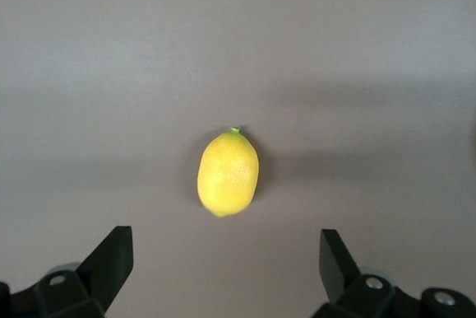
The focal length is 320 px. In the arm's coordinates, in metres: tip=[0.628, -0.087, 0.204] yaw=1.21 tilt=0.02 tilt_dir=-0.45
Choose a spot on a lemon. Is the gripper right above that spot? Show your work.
Lemon: pixel (228, 173)
Where the gripper would land: (236, 170)
Gap right in the picture ≈ -0.008 m
Gap up in the picture ≈ -0.003 m
Picture right, in the arm's axes = (cos(yaw), sin(yaw)) = (cos(1.21), sin(1.21)) = (0.353, 0.936)
Picture up, in the arm's axes = (-sin(yaw), cos(yaw)) = (-0.936, 0.353)
Move = gap right × picture right + gap up × picture up = -0.008 × (0.353, 0.936) + (-0.003) × (-0.936, 0.353) = (0.000, -0.009) m
New position = tip + move = (0.628, -0.087) + (0.000, -0.009) = (0.628, -0.096) m
Distance to move = √(0.000² + (-0.009)²) = 0.009 m
Lined up (within 0.02 m)? 0.009 < 0.02, so yes
